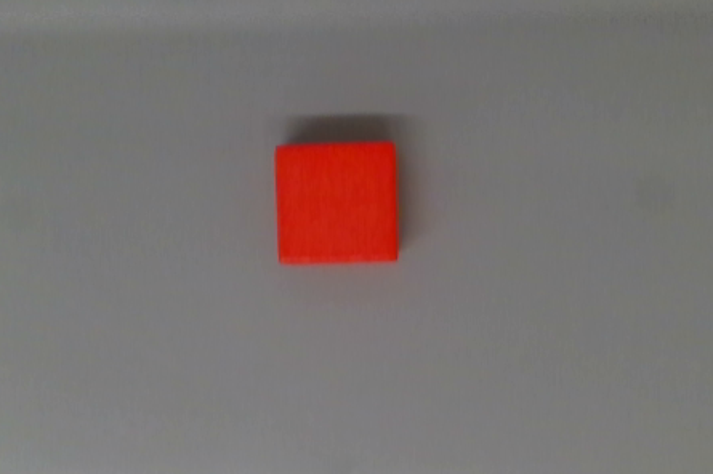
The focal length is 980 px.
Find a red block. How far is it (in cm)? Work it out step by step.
Position in the image: (337, 204)
Opposite edges: (276, 204), (400, 200)
Apparent size = √((400 - 276)² + (204 - 200)²) = 124 px
Real size ≈ 4.6 cm
Distance from the camera = focal length · real size / apparent size = 980 · 4.6 / 124 = 36.4 cm
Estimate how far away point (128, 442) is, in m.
0.39
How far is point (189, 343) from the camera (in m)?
0.39
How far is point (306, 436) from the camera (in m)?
0.39
